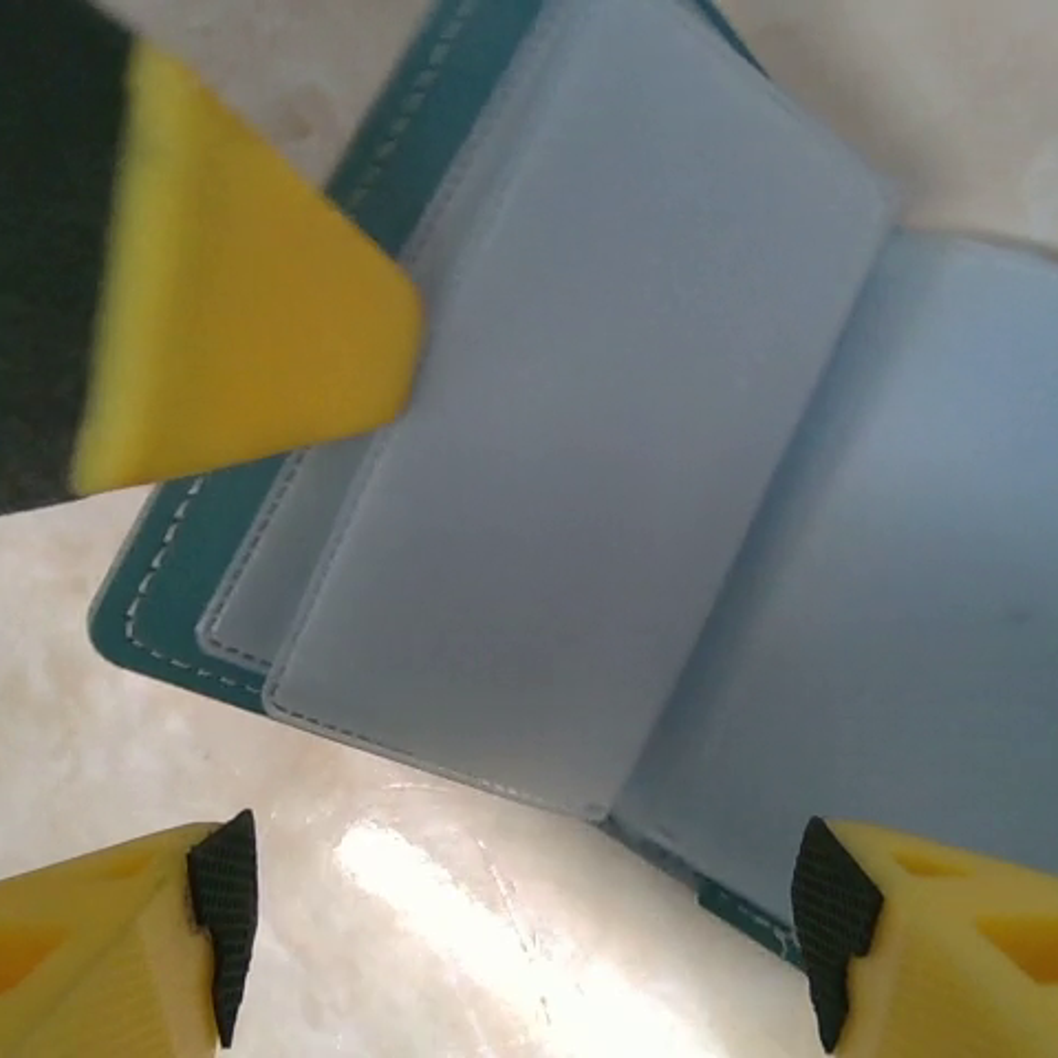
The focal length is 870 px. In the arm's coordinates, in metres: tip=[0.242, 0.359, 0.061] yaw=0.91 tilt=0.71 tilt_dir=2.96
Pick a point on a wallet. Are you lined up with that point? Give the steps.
Wallet: at (779, 508)
Where the gripper would land if lowered vertically: (605, 823)
Gap right in the picture ≈ 0.025 m
Gap up in the picture ≈ 0.045 m
Picture right, in the arm's axes = (cos(yaw), sin(yaw)) = (cos(0.91), sin(0.91)) = (0.614, 0.790)
Picture up, in the arm's axes = (-sin(yaw), cos(yaw)) = (-0.790, 0.614)
Move = gap right × picture right + gap up × picture up = 0.025 × (0.614, 0.790) + 0.045 × (-0.790, 0.614) = (-0.020, 0.047) m
Target = tip + move = (0.242, 0.359) + (-0.020, 0.047) = (0.222, 0.406) m
Length of the move = √((-0.020)² + 0.047²) = 0.051 m
Lined up (within 0.02 m)? 0.051 ≥ 0.02, so no
